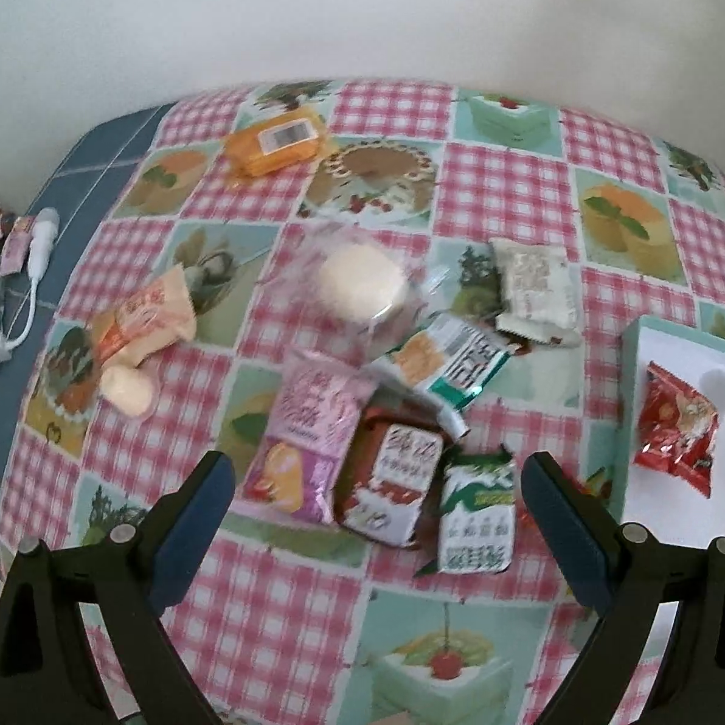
Is the breadth of the pink packet at (x=321, y=399) smaller than 6.1cm? (Y/N)
Y
In this picture, how far from the camera is the pink packet at (x=321, y=399) in centimeters? Roughly is fine.
Around 20cm.
What is the distance between the camera and the orange packet at (x=156, y=317) in centimeters? Roughly is fine.
Somewhere near 23cm.
What is the Euclidean distance between the orange packet at (x=156, y=317) and the pink packet at (x=321, y=399) in centimeters? Roughly is fine.
14cm or so.
